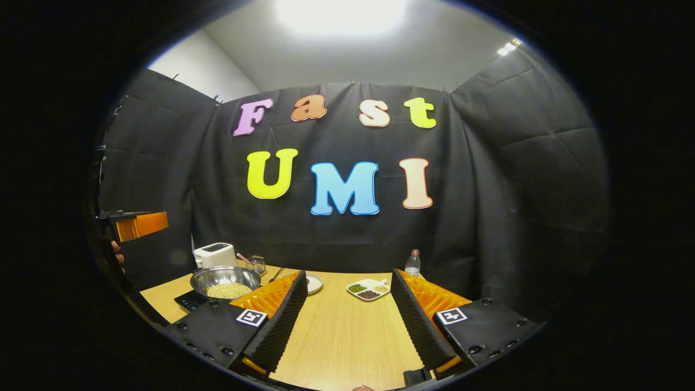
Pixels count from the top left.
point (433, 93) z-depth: 88.2 cm.
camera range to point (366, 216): 87.5 cm.
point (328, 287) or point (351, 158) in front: Point (328, 287).
